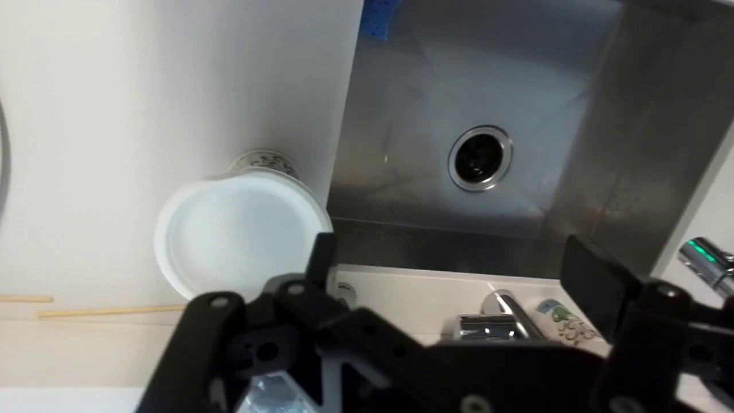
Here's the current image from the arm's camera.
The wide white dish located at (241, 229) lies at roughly 37.5 centimeters from the camera.
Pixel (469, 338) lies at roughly 53.9 centimeters from the camera.
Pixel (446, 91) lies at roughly 66.5 centimeters from the camera.
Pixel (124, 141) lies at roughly 43.7 centimeters from the camera.
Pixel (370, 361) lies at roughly 8.2 centimeters from the camera.
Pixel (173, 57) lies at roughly 41.0 centimeters from the camera.
